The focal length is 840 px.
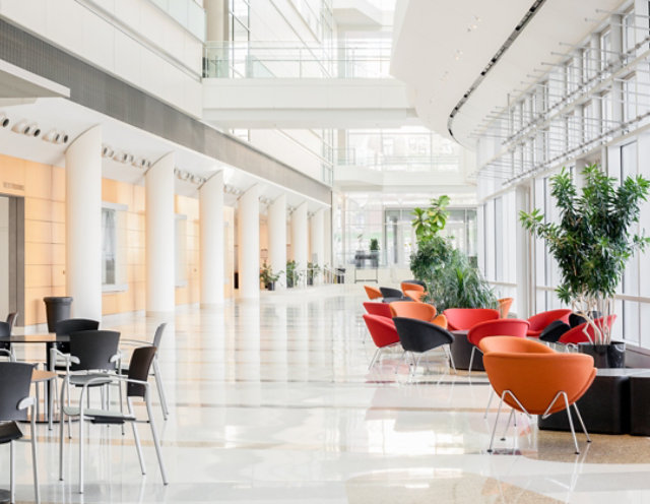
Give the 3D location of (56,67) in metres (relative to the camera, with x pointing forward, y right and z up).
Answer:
(13.12, -4.18, 2.87)

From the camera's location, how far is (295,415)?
282 inches

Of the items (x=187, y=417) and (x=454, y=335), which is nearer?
(x=187, y=417)

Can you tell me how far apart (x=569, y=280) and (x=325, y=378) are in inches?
117

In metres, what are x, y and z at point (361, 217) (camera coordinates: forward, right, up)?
(46.69, 1.99, 1.88)

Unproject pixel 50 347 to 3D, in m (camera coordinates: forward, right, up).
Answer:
(6.89, -2.24, -0.77)

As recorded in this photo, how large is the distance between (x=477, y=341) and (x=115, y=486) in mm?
5307

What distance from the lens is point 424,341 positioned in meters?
9.29

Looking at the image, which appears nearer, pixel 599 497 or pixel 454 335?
pixel 599 497

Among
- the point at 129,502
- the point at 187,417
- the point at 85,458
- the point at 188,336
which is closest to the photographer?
the point at 129,502

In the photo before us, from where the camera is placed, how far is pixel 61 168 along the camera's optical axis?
16734 mm

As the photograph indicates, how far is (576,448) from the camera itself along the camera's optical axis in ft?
18.9

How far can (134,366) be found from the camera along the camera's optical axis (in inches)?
216

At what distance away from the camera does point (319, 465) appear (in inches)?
213

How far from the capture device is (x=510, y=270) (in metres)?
18.1

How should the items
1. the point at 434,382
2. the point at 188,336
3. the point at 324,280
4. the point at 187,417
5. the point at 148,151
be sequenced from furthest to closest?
the point at 324,280 > the point at 148,151 > the point at 188,336 > the point at 434,382 > the point at 187,417

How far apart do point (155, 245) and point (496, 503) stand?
15334 millimetres

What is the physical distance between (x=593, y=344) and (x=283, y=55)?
1383 cm

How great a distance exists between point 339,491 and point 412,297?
36.8 feet

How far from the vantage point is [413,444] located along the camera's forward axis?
6.00 m

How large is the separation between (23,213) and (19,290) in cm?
140

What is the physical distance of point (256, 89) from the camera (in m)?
19.0

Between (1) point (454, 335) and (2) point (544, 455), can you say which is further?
(1) point (454, 335)
